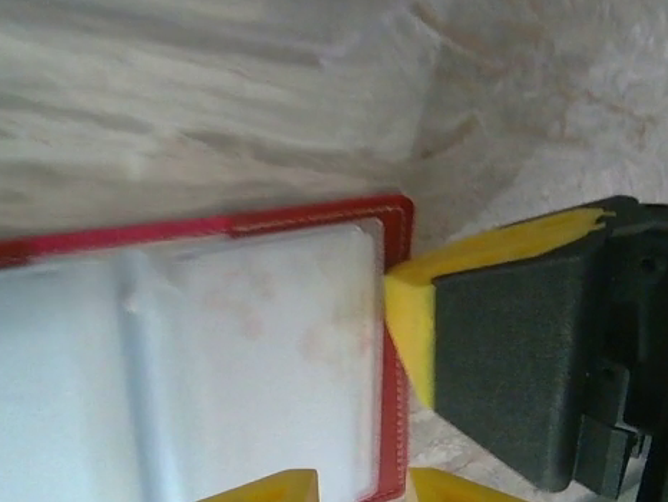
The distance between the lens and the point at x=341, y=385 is 6.4 inches.
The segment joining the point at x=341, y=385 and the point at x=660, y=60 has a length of 7.0 inches.
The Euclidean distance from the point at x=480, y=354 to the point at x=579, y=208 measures 2.1 inches.
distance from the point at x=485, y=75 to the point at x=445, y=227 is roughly 1.9 inches
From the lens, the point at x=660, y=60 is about 8.6 inches away.
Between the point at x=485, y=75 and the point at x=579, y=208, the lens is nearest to the point at x=579, y=208.
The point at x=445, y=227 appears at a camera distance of 7.1 inches.
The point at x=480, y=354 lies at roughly 5.0 inches from the camera.
